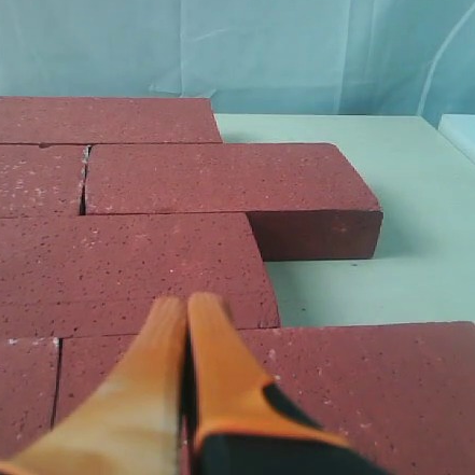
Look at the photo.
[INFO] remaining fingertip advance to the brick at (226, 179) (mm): 324
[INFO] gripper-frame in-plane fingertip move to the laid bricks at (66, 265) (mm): left 79; down 92
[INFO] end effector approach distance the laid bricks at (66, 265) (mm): 206
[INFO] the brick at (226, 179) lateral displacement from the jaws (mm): right 33
